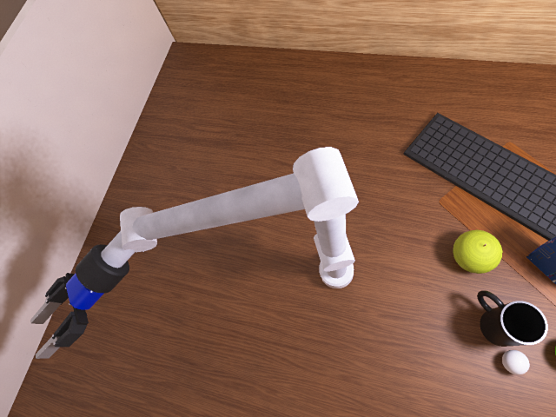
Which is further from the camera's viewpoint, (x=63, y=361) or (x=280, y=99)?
(x=280, y=99)

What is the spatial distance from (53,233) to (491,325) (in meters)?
0.892

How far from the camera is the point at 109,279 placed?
0.588m

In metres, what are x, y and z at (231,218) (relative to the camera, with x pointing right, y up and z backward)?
(-0.056, -0.012, -0.444)

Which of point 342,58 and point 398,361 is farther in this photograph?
point 342,58

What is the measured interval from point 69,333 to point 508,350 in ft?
2.445

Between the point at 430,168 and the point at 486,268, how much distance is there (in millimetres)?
244

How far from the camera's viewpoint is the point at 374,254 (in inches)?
30.11

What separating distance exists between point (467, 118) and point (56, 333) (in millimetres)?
934

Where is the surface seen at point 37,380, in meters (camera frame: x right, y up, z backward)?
(-0.518, -0.372, -0.789)

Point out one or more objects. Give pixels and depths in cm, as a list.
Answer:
- mug [514, 320]: 67.3 cm
- ball [515, 362]: 61.8 cm

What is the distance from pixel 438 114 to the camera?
0.844 m

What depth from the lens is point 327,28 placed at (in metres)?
0.972

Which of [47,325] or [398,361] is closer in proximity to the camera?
[398,361]

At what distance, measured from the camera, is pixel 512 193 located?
0.745 meters

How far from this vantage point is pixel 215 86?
101.2 centimetres

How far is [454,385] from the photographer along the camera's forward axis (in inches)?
25.76

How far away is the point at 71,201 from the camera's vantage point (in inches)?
33.08
